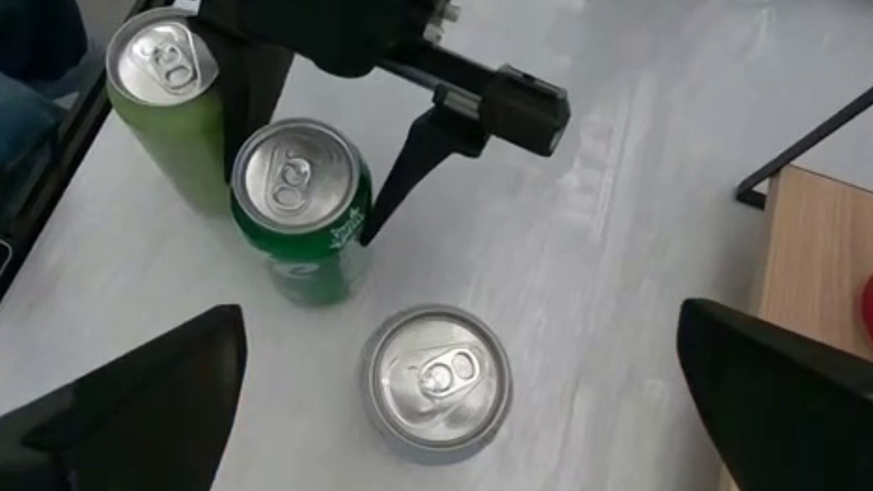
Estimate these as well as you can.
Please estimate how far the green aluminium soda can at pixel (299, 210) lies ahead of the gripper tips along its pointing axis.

about 15.1 cm

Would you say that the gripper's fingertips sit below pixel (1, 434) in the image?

no

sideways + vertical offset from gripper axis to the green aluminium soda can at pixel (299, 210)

left 5.6 cm, then down 2.4 cm

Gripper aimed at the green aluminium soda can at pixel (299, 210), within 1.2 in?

no

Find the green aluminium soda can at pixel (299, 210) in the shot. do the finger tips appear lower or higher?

lower

